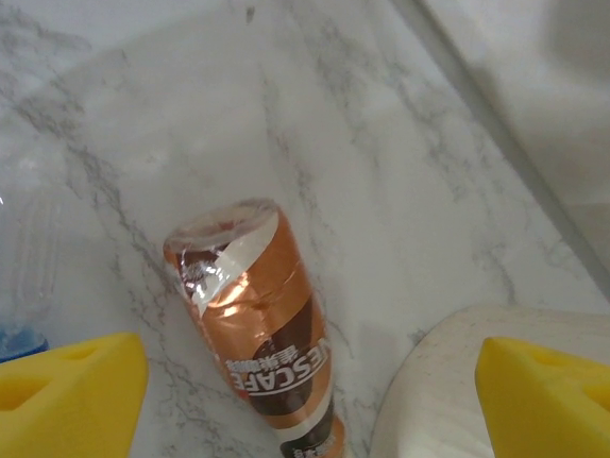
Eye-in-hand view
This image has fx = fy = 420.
How far away does the spot at x=73, y=23 sit from the point where this was shot in cm?
19.2 centimeters.
Which one is closer up, the orange-brown bottle located at x=256, y=325 or the spot at x=378, y=139?
The orange-brown bottle located at x=256, y=325.
Estimate the distance between the camera and the spot at x=206, y=358. Give it in cm.
22.2 centimeters.
Who's farther from the camera here, the spot at x=229, y=441 or the spot at x=569, y=416?
The spot at x=229, y=441.
Are the camera and the spot at x=29, y=148 less than 10 centimeters apart?
No.
How far does the camera sit from the spot at x=86, y=335 in cm?
19.5 centimeters.
